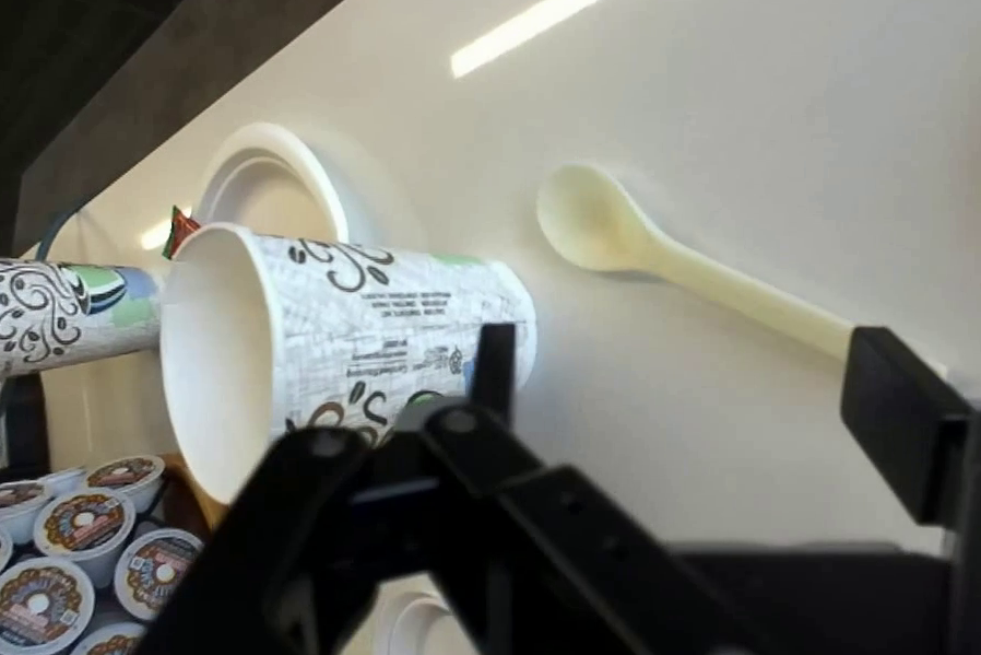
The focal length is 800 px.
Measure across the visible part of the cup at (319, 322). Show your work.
True span ≈ 12.0 cm
Endpoints: (164, 385), (479, 259)
Span in pixels = √((479 - 164)² + (385 - 259)²) = 339 px
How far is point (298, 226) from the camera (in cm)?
43.9
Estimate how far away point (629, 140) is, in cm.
27.6
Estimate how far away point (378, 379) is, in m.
0.253
